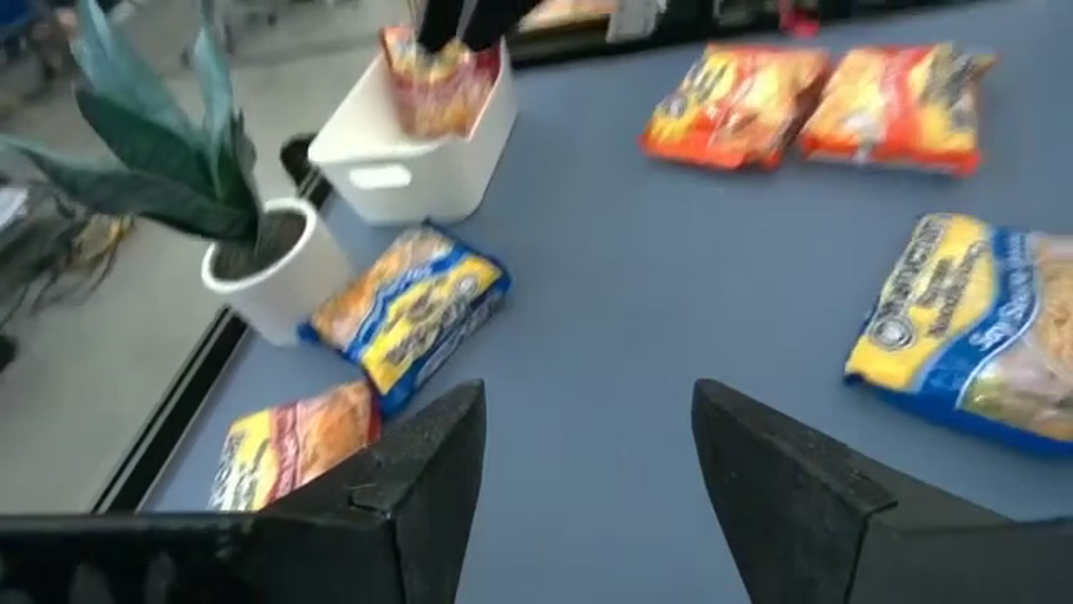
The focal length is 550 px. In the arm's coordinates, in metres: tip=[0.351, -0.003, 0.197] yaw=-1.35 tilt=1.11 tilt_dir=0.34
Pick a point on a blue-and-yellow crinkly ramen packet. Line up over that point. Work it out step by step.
Blue-and-yellow crinkly ramen packet: pixel (963, 349)
Where the gripper would land: below the picture
Error right in the picture ≈ 0.167 m
Error up in the picture ≈ 0.107 m
Picture right, in the arm's axes = (cos(yaw), sin(yaw)) = (cos(-1.35), sin(-1.35)) = (0.219, -0.976)
Picture up, in the arm's axes = (-sin(yaw), cos(yaw)) = (0.976, 0.219)
Move = error right * picture right + error up * picture up = 0.167 * (0.219, -0.976) + 0.107 * (0.976, 0.219) = (0.141, -0.140) m
Goal = tip + move = (0.351, -0.003) + (0.141, -0.140) = (0.492, -0.143) m
Length of the move = sqrt(0.141^2 + (-0.140)^2) = 0.199 m
Lined up before moving (within 0.02 m)? 0.199 >= 0.02, so no
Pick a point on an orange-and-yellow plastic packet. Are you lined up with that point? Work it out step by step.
Orange-and-yellow plastic packet: pixel (725, 124)
Where the gripper would land: below the picture
Error right in the picture ≈ 0.104 m
Error up in the picture ≈ 0.345 m
Picture right, in the arm's axes = (cos(yaw), sin(yaw)) = (cos(-1.35), sin(-1.35)) = (0.219, -0.976)
Picture up, in the arm's axes = (-sin(yaw), cos(yaw)) = (0.976, 0.219)
Move = error right * picture right + error up * picture up = 0.104 * (0.219, -0.976) + 0.345 * (0.976, 0.219) = (0.359, -0.026) m
Goal = tip + move = (0.351, -0.003) + (0.359, -0.026) = (0.710, -0.029) m
Length of the move = sqrt(0.359^2 + (-0.026)^2) = 0.360 m
Lined up (within 0.02 m)? 0.360 >= 0.02, so no
